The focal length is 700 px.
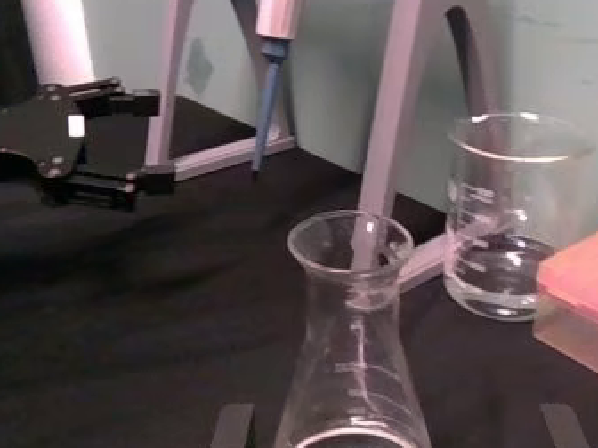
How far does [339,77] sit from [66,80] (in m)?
0.652

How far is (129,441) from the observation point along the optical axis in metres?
0.377

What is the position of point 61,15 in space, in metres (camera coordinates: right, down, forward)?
(-0.370, -0.329, 1.123)

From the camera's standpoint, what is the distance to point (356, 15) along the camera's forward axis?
0.630 m

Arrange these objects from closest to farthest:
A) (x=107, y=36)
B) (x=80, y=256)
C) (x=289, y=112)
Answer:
(x=80, y=256) < (x=289, y=112) < (x=107, y=36)

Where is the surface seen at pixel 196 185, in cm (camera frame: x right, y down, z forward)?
(-9.5, -3.6, 67.0)

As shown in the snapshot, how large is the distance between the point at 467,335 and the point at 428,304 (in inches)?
1.62

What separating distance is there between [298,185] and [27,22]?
2.161 feet

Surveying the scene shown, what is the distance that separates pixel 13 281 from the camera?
1.720 ft

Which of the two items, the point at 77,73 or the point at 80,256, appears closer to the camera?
the point at 80,256

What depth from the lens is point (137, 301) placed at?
49.7cm

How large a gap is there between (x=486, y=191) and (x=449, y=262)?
2.70 inches

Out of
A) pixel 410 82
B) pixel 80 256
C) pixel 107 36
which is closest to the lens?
pixel 410 82

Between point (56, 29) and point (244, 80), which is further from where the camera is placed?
point (56, 29)

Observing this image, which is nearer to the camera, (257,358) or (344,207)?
(257,358)

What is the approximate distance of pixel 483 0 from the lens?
0.440 m

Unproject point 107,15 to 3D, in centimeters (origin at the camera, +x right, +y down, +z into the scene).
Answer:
(-28.5, -31.5, 107.0)

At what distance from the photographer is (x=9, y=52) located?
3.586 ft

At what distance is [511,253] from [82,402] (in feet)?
0.882

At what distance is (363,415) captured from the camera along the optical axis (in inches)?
9.85

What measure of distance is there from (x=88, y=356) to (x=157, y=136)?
26.6 centimetres

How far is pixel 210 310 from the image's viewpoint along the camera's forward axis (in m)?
0.484

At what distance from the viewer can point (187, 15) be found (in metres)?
0.630
